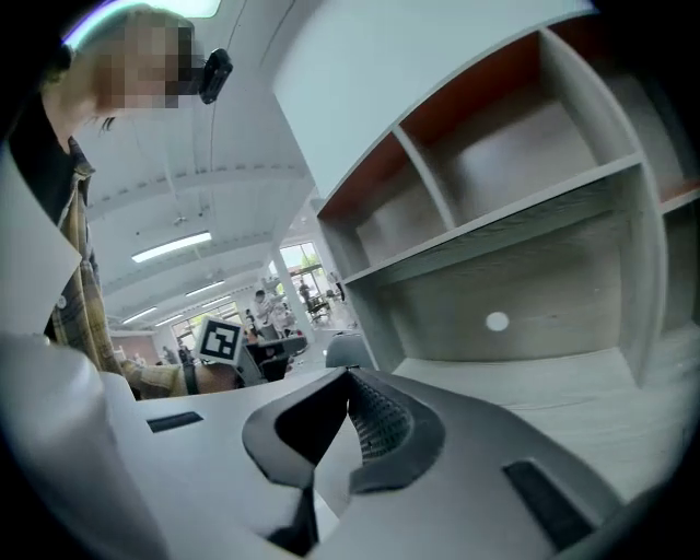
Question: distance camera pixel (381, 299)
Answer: Its depth is about 0.509 m.

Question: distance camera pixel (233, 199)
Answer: Its depth is about 2.010 m.

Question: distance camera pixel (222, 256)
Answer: Its depth is about 3.151 m.

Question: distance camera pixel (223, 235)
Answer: Its depth is about 2.747 m.

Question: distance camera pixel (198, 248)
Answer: Its depth is about 2.628 m.

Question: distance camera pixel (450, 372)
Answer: Its depth is about 0.377 m.

